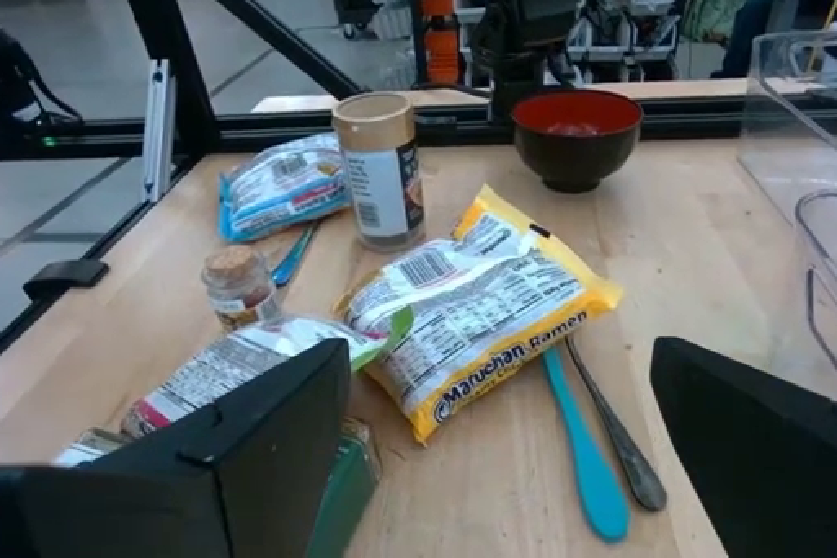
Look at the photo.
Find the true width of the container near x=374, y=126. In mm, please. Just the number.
52
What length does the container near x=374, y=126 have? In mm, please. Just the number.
119
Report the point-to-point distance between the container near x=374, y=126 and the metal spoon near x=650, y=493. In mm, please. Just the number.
275
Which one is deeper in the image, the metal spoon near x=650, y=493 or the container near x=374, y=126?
container
